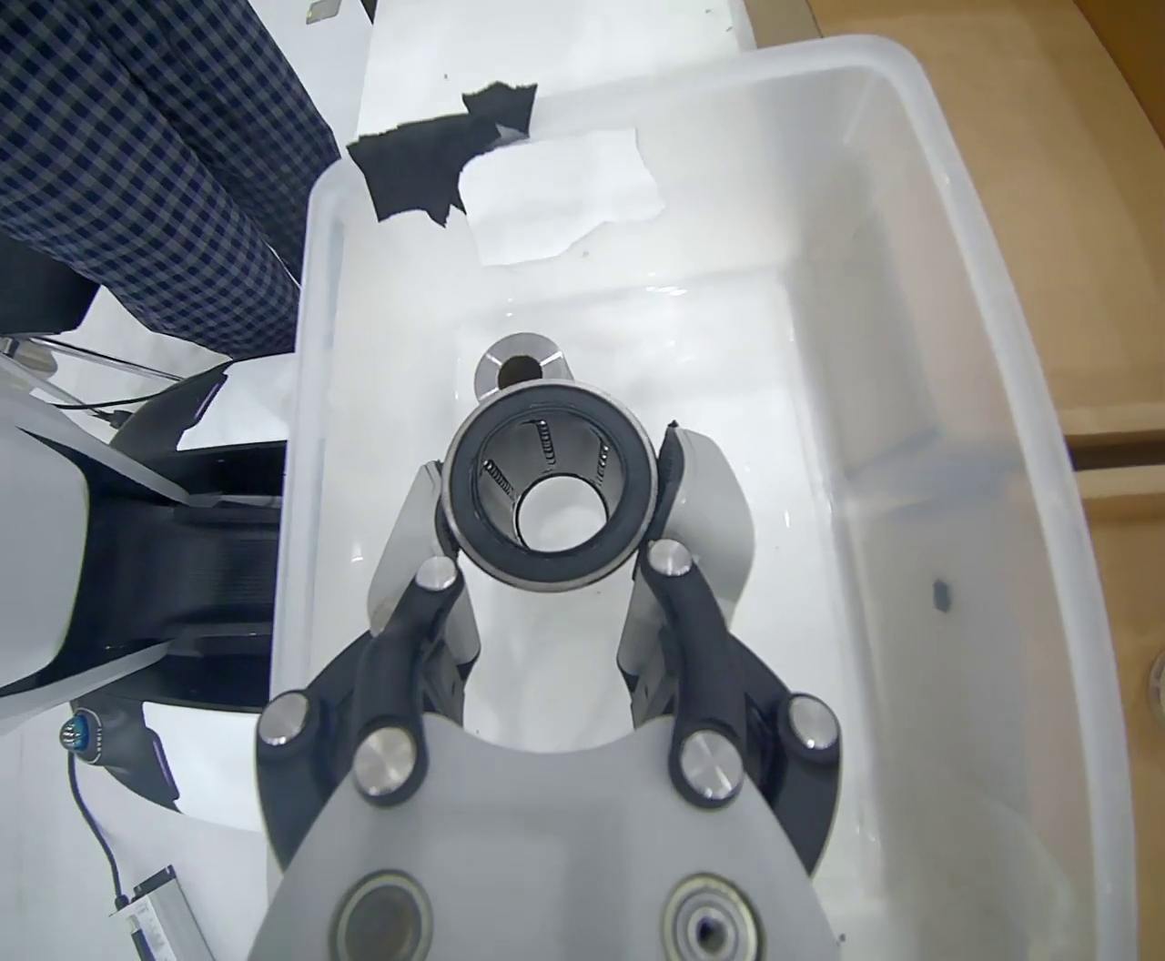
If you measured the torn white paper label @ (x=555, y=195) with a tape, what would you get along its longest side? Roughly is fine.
About 70 millimeters.
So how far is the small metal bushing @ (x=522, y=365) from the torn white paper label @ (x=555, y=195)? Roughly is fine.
About 65 millimeters.
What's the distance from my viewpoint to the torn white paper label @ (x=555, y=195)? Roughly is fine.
About 160 millimeters.
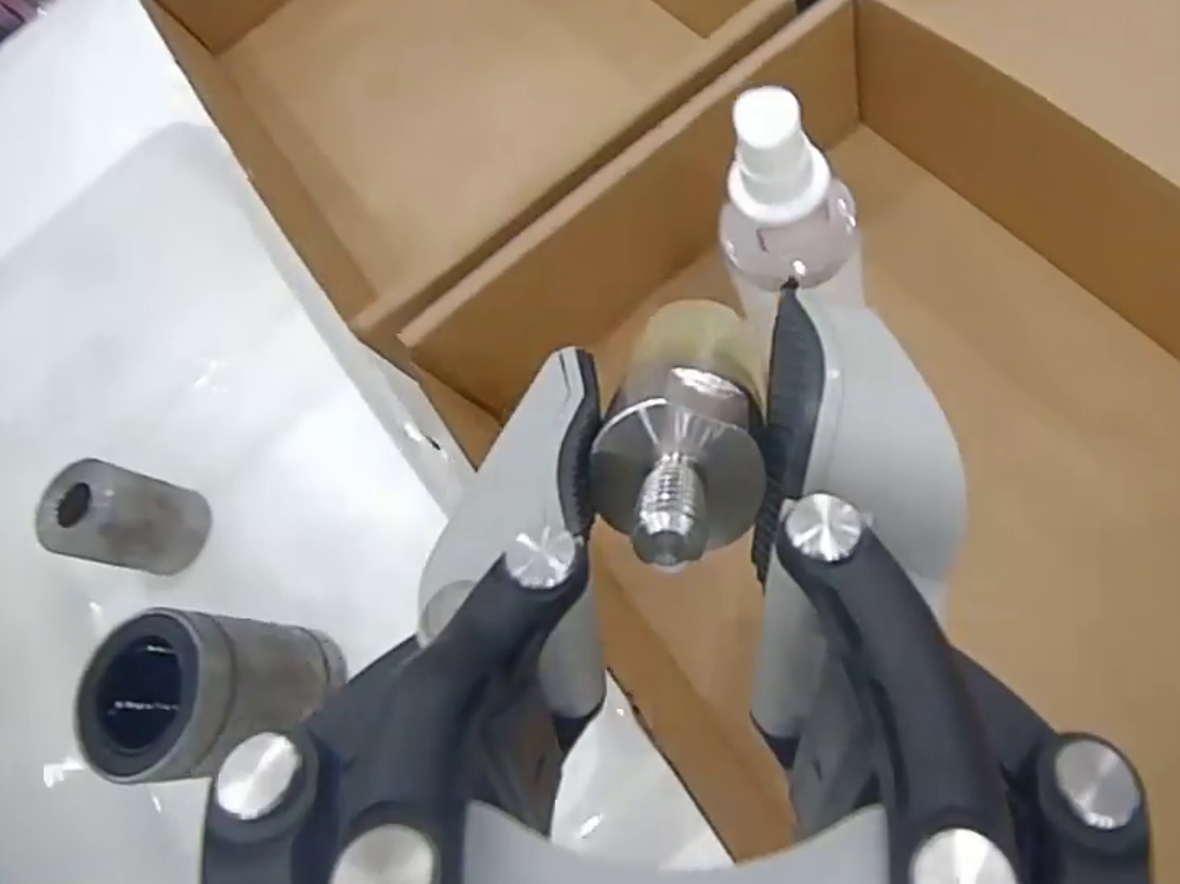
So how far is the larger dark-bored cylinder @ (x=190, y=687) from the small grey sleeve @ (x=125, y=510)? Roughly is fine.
About 105 millimeters.
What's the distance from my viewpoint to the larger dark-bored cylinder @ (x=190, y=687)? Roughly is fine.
About 226 millimeters.
